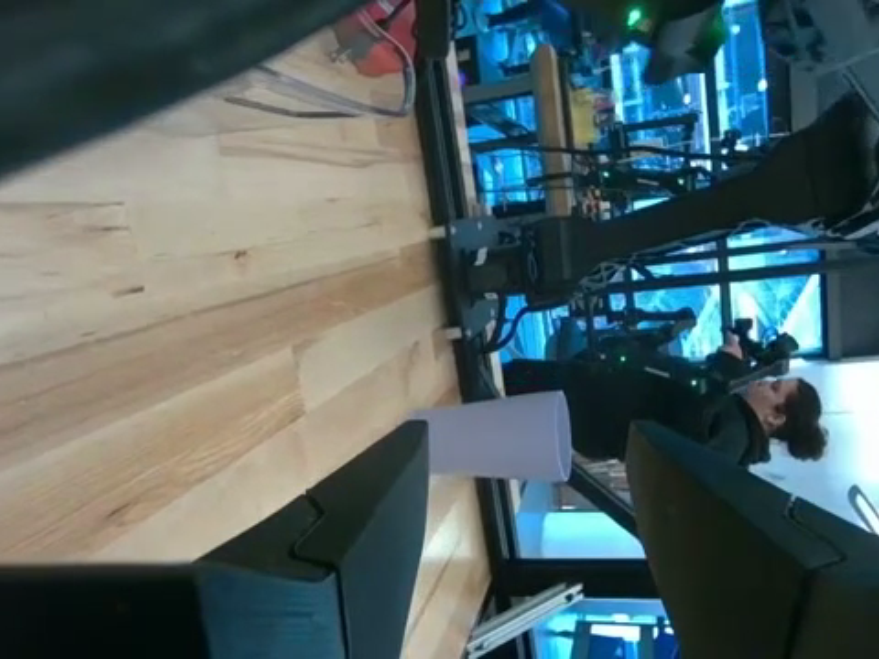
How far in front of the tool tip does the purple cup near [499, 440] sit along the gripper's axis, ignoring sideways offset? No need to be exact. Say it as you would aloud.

Thirty-four centimetres.

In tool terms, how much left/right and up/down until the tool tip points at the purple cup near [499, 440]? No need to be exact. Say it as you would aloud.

Zero centimetres left; twenty centimetres down.

